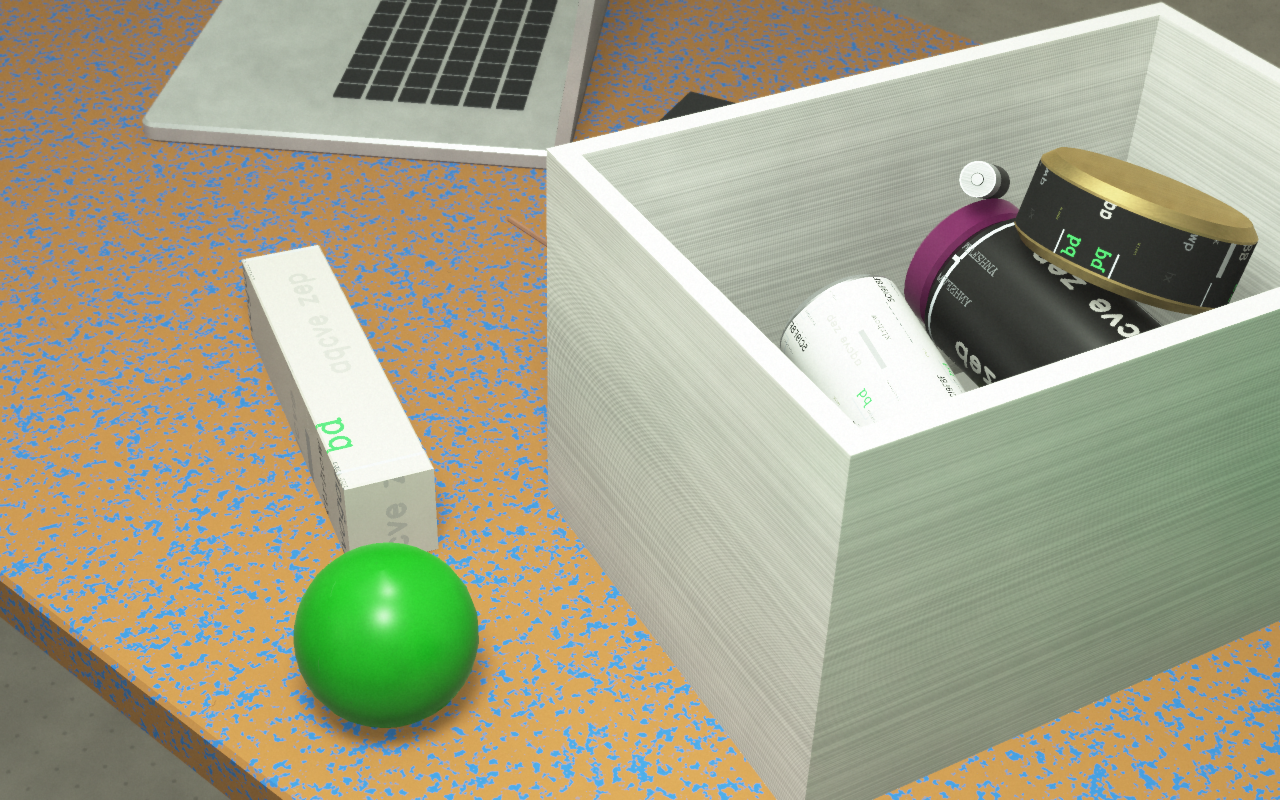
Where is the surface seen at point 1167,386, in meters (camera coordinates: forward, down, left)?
(0.564, -0.004, -0.172)

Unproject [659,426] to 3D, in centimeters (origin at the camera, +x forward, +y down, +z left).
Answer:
(61.9, 0.9, -0.7)

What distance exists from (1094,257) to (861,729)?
18.8 cm

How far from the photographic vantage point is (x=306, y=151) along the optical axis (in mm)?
972

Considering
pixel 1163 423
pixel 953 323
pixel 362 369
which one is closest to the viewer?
pixel 1163 423

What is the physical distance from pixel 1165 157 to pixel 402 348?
14.22 inches

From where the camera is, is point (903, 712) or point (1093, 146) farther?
point (1093, 146)

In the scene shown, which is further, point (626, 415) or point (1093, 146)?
point (1093, 146)

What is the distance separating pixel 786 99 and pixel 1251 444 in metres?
0.22

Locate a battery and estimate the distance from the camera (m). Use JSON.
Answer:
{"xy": [984, 180], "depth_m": 0.672}

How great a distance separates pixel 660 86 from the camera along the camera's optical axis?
104.9 centimetres

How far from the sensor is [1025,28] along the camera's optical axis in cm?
251.9

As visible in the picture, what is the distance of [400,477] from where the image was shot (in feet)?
2.25

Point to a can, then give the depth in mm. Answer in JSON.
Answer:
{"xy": [1135, 231], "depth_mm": 614}

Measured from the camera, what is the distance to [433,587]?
0.61 m

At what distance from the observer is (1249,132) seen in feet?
2.37

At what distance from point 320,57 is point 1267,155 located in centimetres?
56.5

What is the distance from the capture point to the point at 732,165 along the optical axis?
0.68 meters

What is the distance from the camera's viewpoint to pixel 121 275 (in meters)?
0.87
